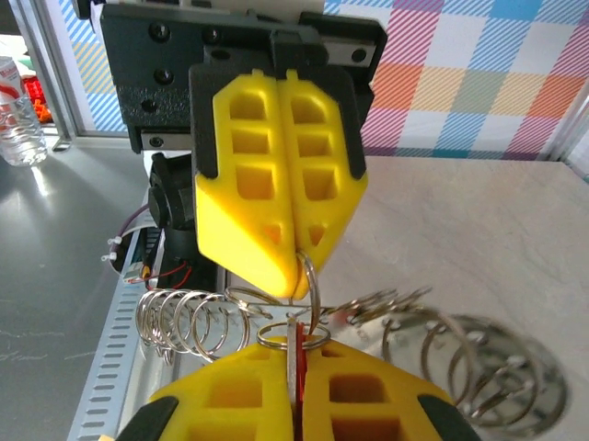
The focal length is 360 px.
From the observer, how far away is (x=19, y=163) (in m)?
0.577

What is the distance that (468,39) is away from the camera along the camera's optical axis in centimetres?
64.0

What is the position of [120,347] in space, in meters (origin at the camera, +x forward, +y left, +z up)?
(0.376, 0.178, -0.132)

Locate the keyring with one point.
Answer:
[189, 322]

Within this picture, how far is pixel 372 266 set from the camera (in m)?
0.497

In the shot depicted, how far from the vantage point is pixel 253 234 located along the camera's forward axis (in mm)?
93

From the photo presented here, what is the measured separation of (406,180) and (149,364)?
0.516 metres

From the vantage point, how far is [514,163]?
0.757m

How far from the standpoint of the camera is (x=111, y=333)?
0.388 m

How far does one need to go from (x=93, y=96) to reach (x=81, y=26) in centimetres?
11.4

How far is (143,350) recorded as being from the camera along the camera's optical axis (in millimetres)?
377

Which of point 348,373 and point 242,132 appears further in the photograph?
point 242,132

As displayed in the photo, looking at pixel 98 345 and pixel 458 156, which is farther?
pixel 458 156

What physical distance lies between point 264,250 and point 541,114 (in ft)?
2.924

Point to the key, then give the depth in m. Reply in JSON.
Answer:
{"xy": [296, 356], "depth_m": 0.077}

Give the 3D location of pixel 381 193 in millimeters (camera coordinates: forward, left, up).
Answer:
(627, -158, 49)

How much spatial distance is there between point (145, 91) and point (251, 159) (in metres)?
0.057

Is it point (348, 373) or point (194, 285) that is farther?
point (194, 285)

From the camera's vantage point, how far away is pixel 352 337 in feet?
1.360
